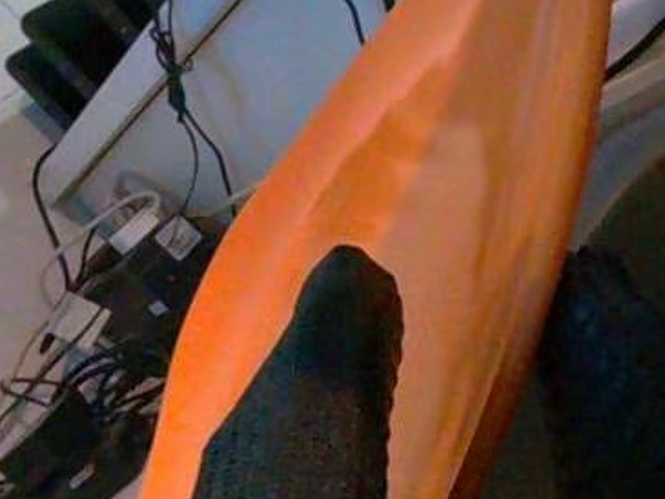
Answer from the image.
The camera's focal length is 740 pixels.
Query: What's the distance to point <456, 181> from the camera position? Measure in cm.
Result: 16.8 cm from the camera.
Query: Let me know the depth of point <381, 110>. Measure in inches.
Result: 9.2 in from the camera.
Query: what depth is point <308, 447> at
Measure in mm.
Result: Depth: 65 mm.
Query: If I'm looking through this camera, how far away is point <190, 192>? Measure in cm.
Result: The depth is 74.1 cm.
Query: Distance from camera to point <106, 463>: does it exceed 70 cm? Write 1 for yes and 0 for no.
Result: 0
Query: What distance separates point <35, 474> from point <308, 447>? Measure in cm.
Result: Just about 55.7 cm.
